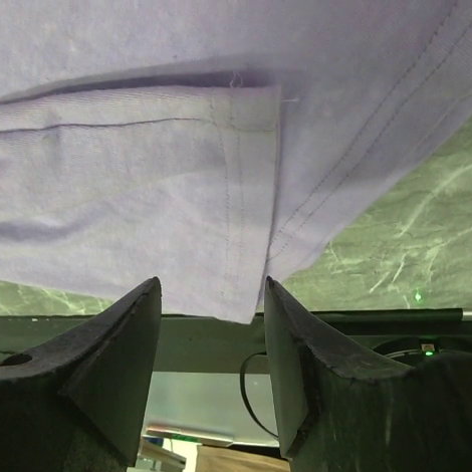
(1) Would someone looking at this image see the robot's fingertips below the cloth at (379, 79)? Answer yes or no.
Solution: yes
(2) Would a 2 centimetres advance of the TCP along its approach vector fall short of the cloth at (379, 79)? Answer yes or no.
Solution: yes
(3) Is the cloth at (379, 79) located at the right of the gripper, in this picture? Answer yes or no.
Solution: yes
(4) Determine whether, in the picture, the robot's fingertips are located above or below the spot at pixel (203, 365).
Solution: above
